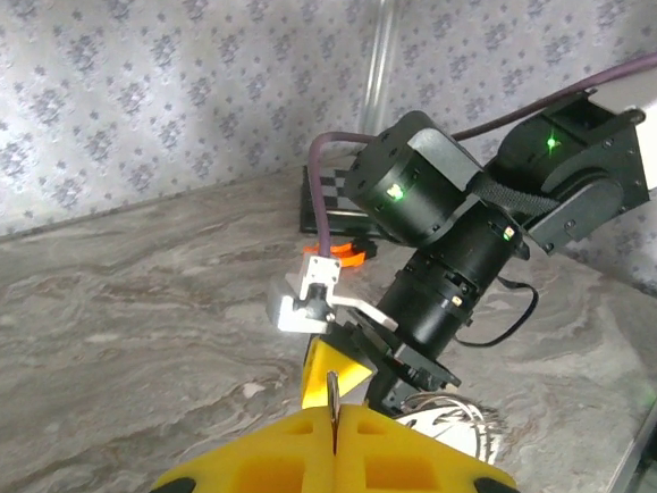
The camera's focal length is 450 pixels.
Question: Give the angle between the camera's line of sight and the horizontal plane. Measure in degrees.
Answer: 32 degrees

